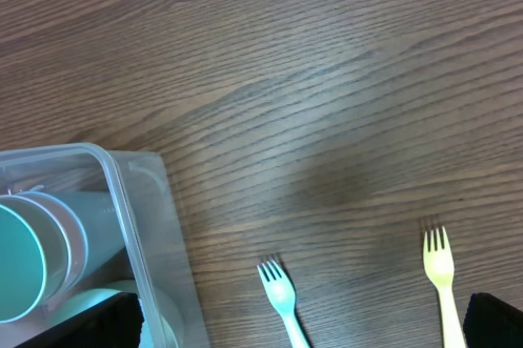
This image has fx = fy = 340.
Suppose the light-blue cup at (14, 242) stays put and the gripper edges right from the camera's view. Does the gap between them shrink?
no
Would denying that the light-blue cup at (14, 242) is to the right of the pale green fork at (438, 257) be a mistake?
no
